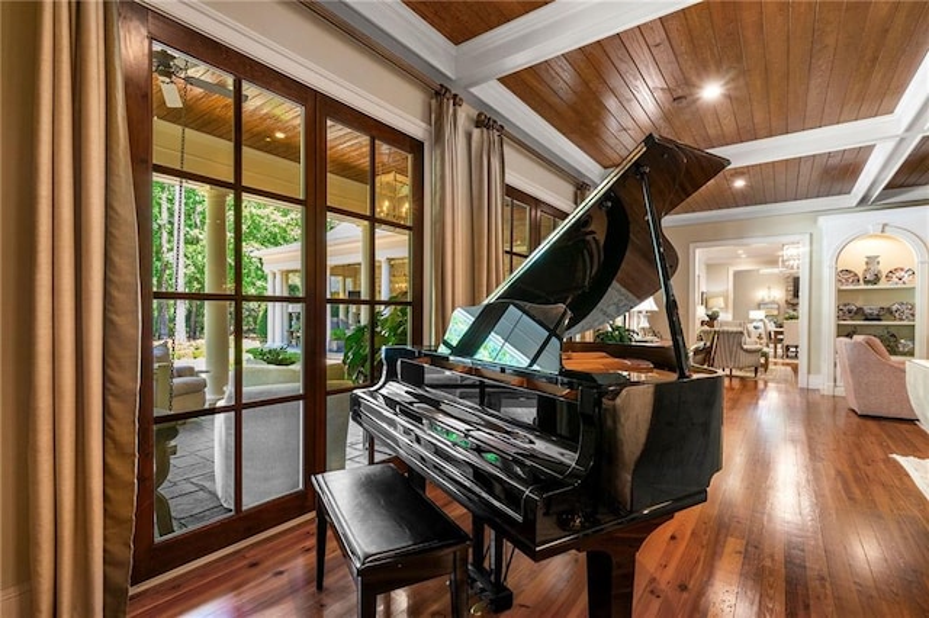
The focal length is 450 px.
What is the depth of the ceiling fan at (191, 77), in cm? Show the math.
Opposite edges: (156, 78), (231, 78)
Actual size ≈ 33.3 cm
Size in the image = 231 - 156 = 75 px
Distance from the camera = focal length · actual size / size in the image = 450 · 33.3 / 75 = 199.8 cm
